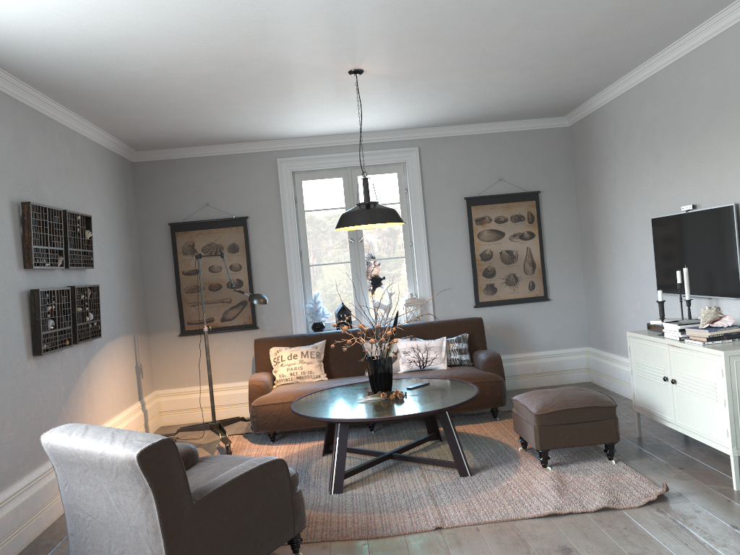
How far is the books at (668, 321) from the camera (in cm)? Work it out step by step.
Edge pixels: (649, 323), (686, 319)
Real size ≈ 25.9 cm
Apparent size = sqrt((686 - 649)^2 + (323 - 319)^2) = 37 px
Focal length ≈ 640 px
Depth = focal length * real size / apparent size = 640 * 25.9 / 37 = 448.0 cm
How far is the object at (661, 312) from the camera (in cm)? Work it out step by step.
Edge pixels: (661, 289), (661, 331)
Real size ≈ 27.5 cm
Apparent size = 331 - 289 = 42 px
Depth = focal length * real size / apparent size = 640 * 27.5 / 42 = 419.0 cm
